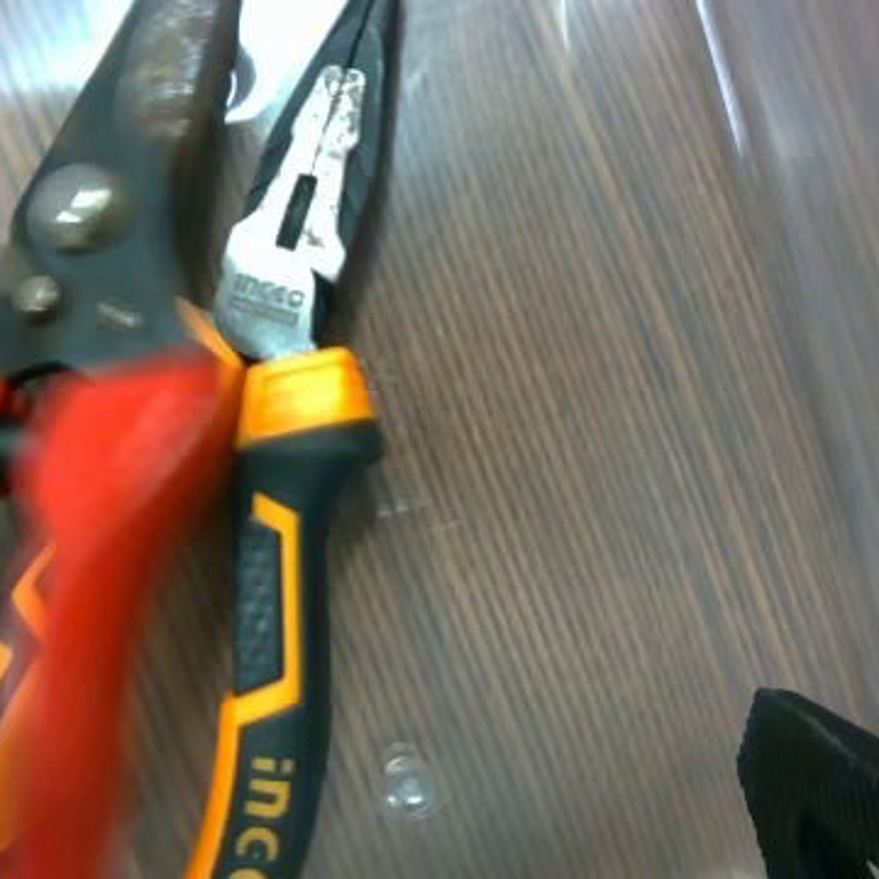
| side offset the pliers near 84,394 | Left by 38mm. |
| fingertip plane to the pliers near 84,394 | 28mm. |
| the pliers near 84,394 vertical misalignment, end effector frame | Up by 32mm. |
